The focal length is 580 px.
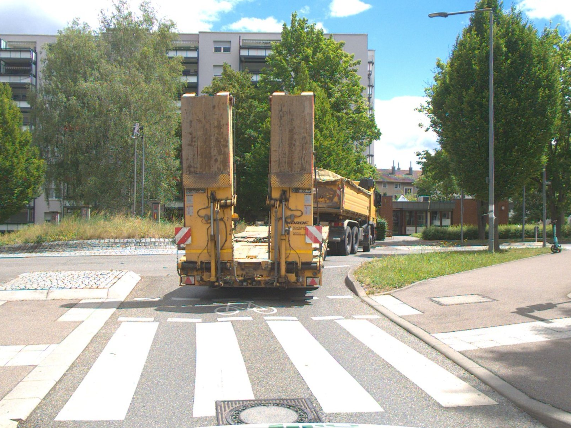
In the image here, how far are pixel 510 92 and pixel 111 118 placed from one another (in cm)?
3241

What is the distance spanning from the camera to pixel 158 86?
4645cm

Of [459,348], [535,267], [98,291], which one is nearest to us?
[459,348]

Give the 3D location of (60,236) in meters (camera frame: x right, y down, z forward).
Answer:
(-8.79, 0.85, 22.52)

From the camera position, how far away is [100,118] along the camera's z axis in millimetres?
48549

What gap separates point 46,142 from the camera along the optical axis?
49004 millimetres

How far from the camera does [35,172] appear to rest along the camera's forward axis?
38366mm

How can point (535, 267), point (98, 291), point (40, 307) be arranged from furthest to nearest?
point (535, 267) > point (98, 291) > point (40, 307)

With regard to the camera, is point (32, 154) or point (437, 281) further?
point (32, 154)

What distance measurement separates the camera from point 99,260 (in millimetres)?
18628

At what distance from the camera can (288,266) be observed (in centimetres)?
978

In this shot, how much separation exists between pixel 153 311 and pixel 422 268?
7.10m

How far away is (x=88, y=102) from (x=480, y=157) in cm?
3414

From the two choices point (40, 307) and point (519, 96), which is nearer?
point (40, 307)

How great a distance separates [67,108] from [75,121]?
13.3 feet

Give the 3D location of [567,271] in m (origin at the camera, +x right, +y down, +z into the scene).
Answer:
(6.54, 1.28, 13.39)

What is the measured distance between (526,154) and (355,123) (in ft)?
89.2

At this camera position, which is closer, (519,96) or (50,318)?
(50,318)

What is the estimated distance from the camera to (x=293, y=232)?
9.71 meters

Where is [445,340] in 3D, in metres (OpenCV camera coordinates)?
(1.94, 1.46, 6.99)

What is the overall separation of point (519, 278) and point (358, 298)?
152 inches

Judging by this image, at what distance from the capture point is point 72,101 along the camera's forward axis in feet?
162

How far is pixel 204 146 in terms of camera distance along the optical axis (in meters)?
9.69
